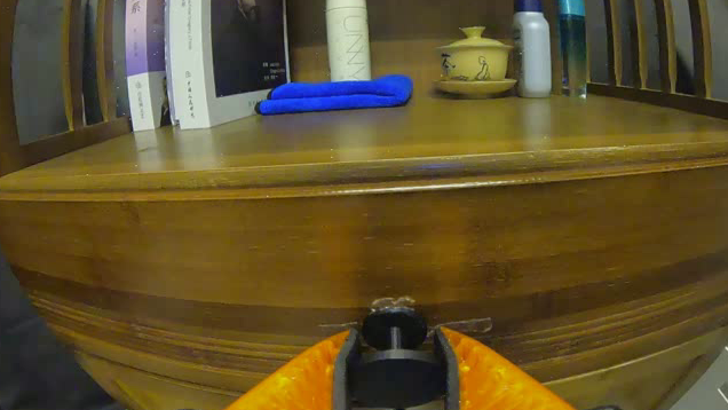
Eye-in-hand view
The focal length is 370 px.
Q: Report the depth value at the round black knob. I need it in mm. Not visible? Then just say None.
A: I'd estimate 120 millimetres.
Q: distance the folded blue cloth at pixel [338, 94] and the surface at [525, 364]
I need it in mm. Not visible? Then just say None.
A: Just about 281 millimetres.
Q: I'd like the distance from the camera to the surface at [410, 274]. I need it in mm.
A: 147 millimetres from the camera.
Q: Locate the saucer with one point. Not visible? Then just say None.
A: [476, 88]
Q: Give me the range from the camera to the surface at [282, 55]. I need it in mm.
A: 386 millimetres, roughly.
